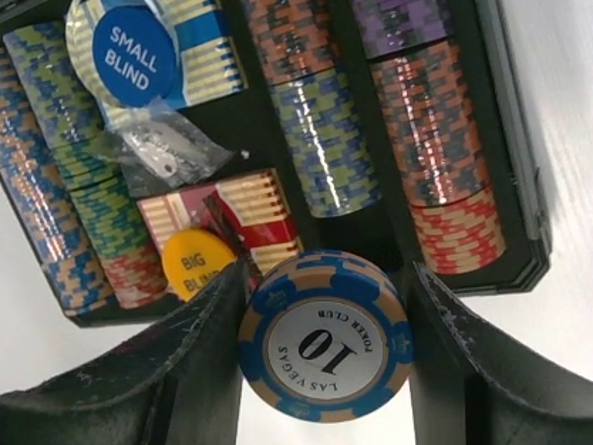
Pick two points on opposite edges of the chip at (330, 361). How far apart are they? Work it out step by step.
Physical span ≈ 4.0 cm
Edge pixels: (296, 258), (350, 420)
Span in pixels = √((350 - 296)² + (420 - 258)²) = 171 px
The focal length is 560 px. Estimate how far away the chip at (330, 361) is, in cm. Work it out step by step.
Distance from the camera = focal length · physical span / span in pixels = 560 · 4.0 / 171 = 13.1 cm
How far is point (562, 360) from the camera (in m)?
0.324
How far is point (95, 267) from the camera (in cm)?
36.3
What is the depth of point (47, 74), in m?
0.304
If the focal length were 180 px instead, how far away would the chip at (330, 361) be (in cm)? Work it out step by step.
Distance from the camera = focal length · physical span / span in pixels = 180 · 4.0 / 171 = 4.2 cm
